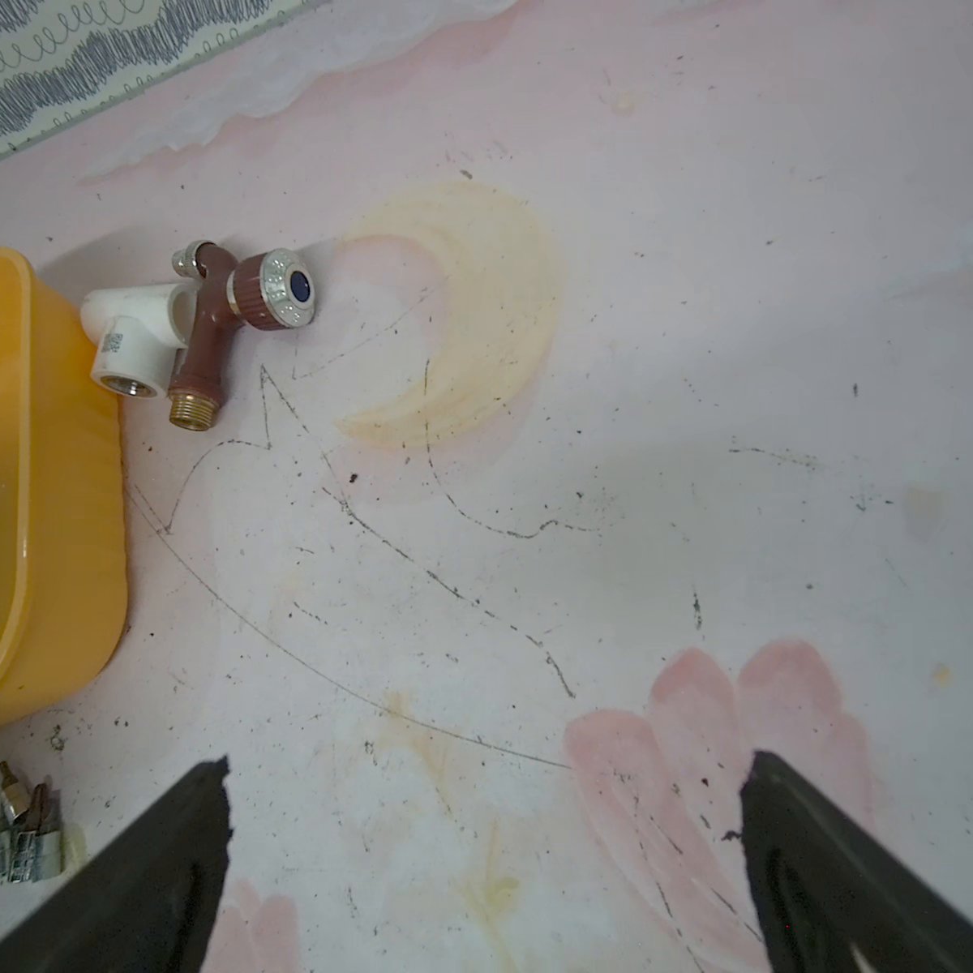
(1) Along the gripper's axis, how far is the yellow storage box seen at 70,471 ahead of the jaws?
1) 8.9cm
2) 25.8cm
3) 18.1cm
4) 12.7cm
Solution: 3) 18.1cm
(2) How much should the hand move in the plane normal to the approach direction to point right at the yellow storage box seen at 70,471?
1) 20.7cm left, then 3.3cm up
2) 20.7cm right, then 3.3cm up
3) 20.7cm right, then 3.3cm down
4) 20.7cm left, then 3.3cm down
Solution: 4) 20.7cm left, then 3.3cm down
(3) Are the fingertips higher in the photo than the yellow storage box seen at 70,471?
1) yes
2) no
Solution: 2) no
